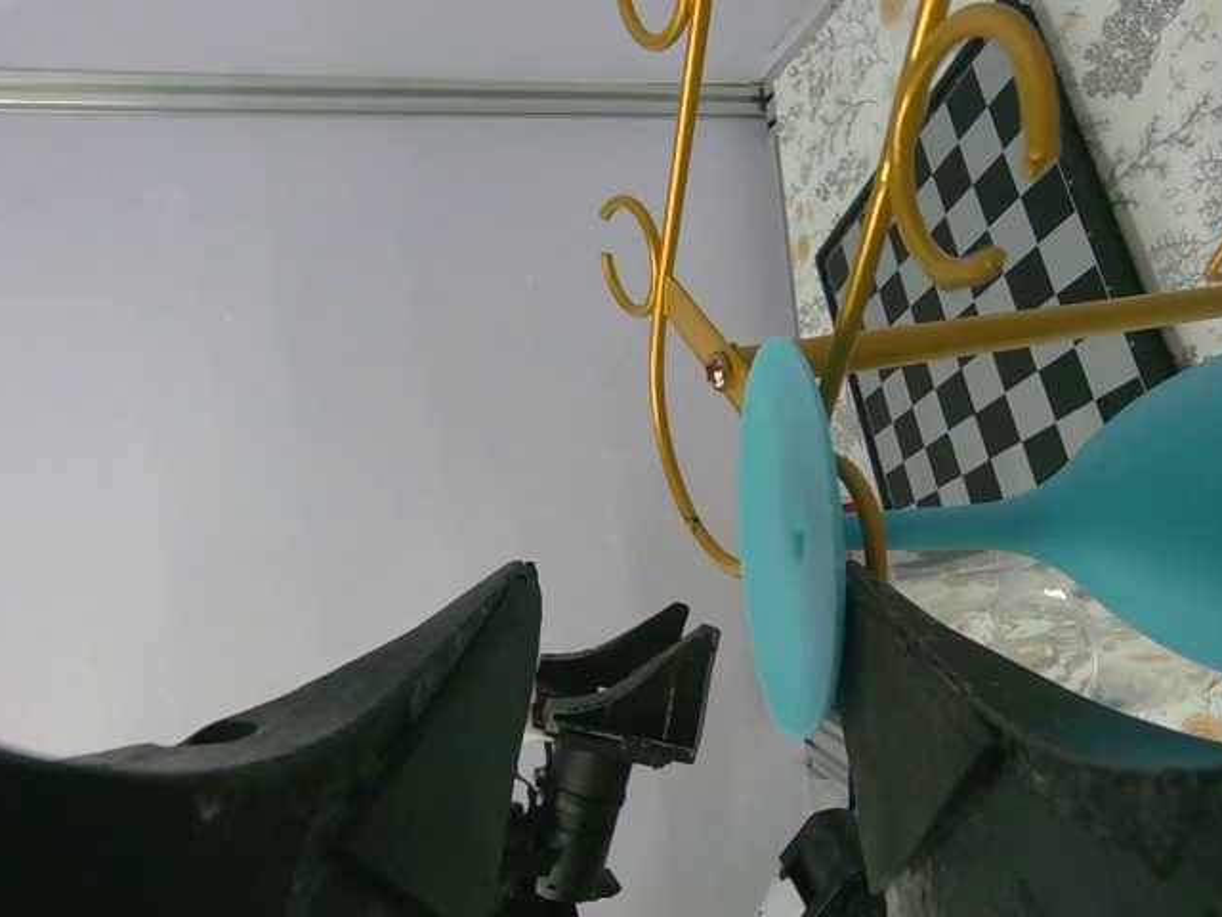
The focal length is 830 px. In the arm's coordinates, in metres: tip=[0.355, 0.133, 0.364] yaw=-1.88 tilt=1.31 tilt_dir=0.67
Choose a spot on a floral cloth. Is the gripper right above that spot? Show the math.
Floral cloth: pixel (1198, 77)
Spot straight below the gripper: (918, 535)
Offset right in the picture ≈ -0.233 m, after correcting for the viewing angle (in raw pixels, the point is right of the landing spot)
Offset up in the picture ≈ 0.125 m
Picture right, in the arm's axes = (cos(yaw), sin(yaw)) = (cos(-1.88), sin(-1.88)) = (-0.304, -0.953)
Picture up, in the arm's axes = (-sin(yaw), cos(yaw)) = (0.953, -0.304)
Move = offset right * picture right + offset up * picture up = -0.233 * (-0.304, -0.953) + 0.125 * (0.953, -0.304) = (0.190, 0.184) m
Goal = tip + move = (0.355, 0.133) + (0.190, 0.184) = (0.545, 0.317) m
Length of the move = sqrt(0.190^2 + 0.184^2) = 0.264 m
Lined up (within 0.02 m)? 0.264 >= 0.02, so no
